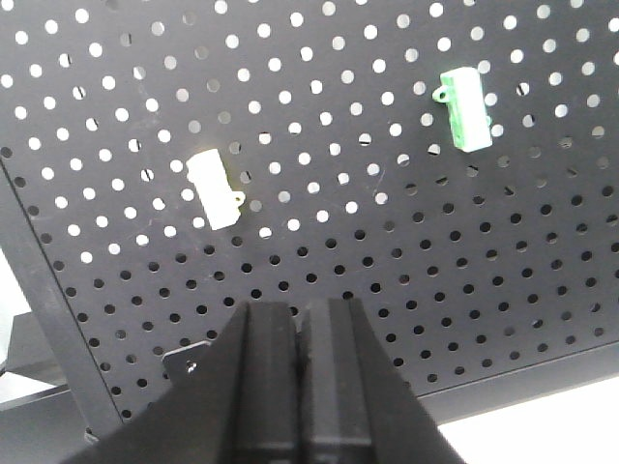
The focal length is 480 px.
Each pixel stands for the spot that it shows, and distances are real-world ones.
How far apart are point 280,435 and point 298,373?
0.057 ft

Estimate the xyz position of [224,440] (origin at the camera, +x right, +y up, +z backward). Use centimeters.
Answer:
(-1.0, -3.0, -6.2)

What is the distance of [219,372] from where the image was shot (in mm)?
82

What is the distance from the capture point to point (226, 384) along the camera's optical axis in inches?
3.06

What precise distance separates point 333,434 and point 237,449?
14 mm

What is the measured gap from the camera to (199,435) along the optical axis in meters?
0.063

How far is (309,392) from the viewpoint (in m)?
0.080

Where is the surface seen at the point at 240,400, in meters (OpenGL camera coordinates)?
(-0.010, -0.031, -0.078)

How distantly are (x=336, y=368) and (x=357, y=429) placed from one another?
0.052 feet

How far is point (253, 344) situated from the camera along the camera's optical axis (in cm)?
9.5

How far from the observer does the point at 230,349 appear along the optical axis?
0.090 meters

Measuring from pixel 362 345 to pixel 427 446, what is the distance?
0.094 ft

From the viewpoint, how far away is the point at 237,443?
0.069m

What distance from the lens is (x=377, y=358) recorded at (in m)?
0.090

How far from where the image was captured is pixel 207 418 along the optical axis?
68 millimetres

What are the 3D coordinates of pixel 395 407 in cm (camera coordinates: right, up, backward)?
(1.5, -3.1, -7.5)
